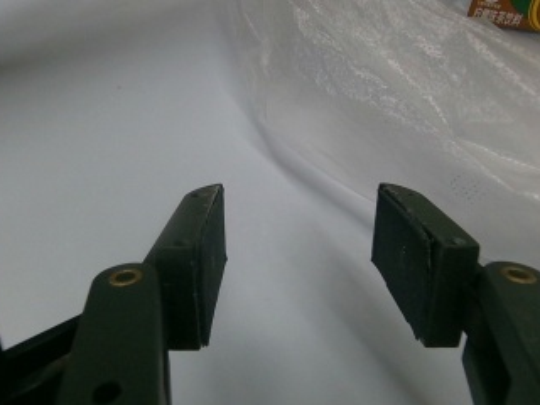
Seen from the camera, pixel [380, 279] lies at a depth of 5.3 inches.
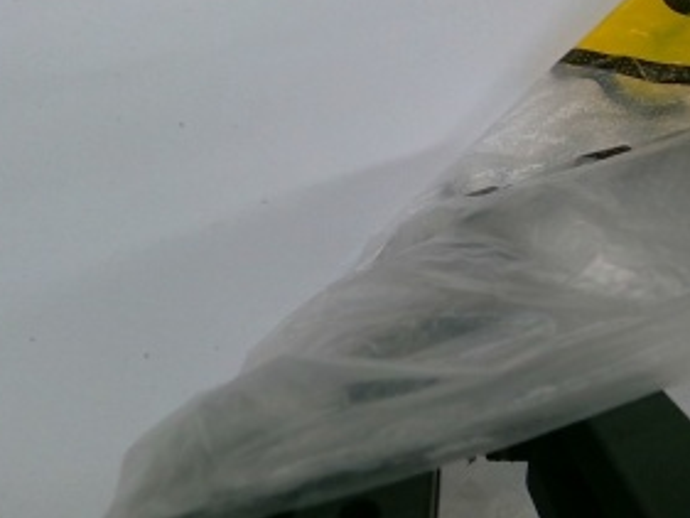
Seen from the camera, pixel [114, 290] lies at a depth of 4.1 inches.
